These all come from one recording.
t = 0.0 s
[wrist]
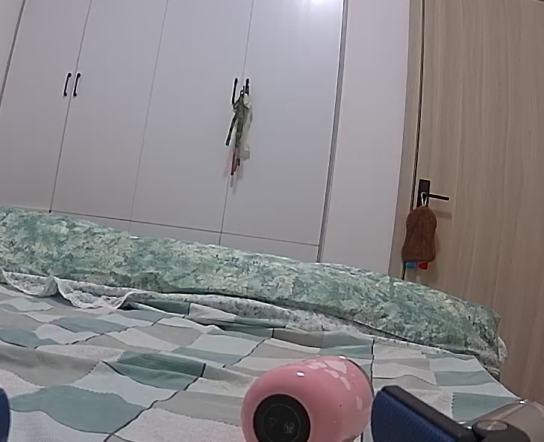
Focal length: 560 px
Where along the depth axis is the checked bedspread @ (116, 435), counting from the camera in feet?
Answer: 1.3 ft
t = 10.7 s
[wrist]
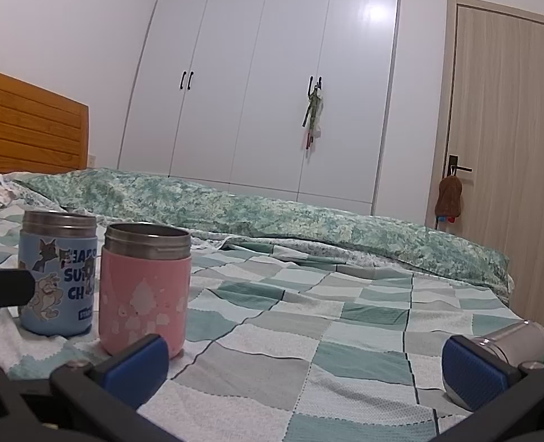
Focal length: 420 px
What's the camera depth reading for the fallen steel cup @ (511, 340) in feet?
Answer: 1.1 ft
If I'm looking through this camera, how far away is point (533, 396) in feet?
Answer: 0.2 ft
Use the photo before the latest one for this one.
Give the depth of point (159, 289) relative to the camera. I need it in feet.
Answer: 3.9 ft
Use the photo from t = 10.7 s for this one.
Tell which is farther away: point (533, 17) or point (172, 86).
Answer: point (172, 86)
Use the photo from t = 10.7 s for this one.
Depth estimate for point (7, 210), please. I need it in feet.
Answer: 3.7 ft
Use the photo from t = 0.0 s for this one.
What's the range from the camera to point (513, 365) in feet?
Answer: 7.4 ft
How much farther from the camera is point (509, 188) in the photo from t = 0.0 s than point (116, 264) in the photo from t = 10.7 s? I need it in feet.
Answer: 6.6 ft
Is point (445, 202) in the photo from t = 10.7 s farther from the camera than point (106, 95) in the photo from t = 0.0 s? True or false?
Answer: false
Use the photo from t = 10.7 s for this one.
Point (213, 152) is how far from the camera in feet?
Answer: 8.6 ft
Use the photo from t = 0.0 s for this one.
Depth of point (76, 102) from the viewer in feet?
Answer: 8.7 ft
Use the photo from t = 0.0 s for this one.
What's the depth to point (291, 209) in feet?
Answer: 8.0 ft
